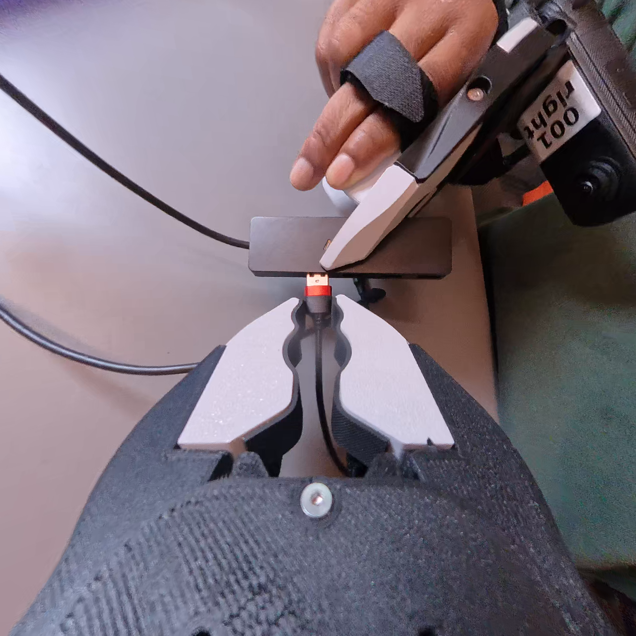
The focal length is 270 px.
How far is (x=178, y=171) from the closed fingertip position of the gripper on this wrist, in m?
0.128

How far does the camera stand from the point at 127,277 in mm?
151

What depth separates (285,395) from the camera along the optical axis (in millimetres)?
75

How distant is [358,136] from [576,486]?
0.876 feet

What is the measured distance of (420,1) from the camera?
0.112m

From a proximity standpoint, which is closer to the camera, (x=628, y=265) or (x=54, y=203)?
(x=54, y=203)

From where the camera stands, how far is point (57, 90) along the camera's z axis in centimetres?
15.6

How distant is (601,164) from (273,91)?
0.221 meters

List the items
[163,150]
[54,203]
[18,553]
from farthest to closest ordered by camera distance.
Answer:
[163,150]
[54,203]
[18,553]

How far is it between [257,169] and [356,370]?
17.6cm

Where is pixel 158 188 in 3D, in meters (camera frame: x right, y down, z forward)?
(-0.099, -0.080, 0.166)

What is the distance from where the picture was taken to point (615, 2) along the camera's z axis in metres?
0.193

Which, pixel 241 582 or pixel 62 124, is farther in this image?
pixel 62 124

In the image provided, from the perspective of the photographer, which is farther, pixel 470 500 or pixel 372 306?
pixel 372 306

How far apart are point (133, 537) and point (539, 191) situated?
81.2cm

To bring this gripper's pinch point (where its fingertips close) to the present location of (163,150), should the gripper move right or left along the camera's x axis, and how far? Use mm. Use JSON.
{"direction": "left", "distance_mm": 99}

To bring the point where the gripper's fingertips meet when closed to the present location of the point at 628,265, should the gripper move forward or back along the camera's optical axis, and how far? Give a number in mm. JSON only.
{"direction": "forward", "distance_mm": 40}

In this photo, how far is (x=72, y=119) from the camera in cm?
15.6

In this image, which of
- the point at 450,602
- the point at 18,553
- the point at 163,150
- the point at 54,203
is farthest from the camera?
the point at 163,150

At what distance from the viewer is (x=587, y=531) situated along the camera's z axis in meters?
0.183

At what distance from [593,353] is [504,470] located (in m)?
0.203

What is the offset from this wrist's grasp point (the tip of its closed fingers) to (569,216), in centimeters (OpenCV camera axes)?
(15.0, -5.1, 1.5)

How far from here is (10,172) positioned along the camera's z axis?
140mm

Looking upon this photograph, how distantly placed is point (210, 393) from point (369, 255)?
10.2 centimetres

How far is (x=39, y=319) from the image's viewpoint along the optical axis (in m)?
0.132

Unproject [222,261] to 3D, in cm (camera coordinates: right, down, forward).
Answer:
(-6.2, -3.6, 17.2)

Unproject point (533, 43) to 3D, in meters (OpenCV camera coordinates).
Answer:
(0.084, -0.107, 0.104)
